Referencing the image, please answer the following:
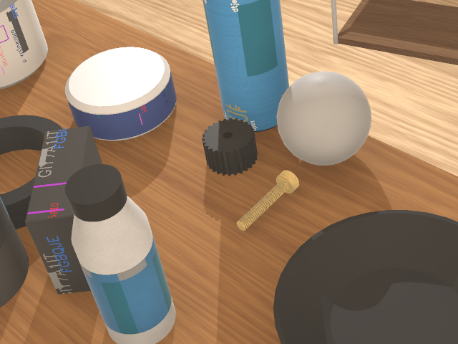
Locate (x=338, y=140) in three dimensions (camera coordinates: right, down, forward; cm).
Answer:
(7.3, -2.1, 52.9)

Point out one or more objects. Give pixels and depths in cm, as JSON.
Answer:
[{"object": "bottle", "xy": [119, 257], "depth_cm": 42.1}, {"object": "can", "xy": [122, 93], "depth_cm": 60.7}]

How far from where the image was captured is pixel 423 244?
1.602 feet

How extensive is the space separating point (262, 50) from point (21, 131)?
0.202 m

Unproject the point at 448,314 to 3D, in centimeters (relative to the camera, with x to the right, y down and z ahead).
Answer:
(12.7, 8.2, 45.9)

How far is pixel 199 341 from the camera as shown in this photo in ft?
1.556

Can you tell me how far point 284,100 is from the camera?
544 millimetres

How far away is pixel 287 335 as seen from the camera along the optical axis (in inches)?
17.47

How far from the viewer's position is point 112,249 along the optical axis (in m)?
0.419

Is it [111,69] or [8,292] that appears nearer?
[8,292]

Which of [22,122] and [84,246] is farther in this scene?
[22,122]

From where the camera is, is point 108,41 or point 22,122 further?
point 108,41

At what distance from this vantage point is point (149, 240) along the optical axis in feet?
1.429

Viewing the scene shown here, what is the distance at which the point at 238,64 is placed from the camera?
1.833 feet

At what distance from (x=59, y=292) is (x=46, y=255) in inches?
1.45

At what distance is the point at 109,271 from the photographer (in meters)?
0.427

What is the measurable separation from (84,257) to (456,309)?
0.216 meters

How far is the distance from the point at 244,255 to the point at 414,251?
109 millimetres
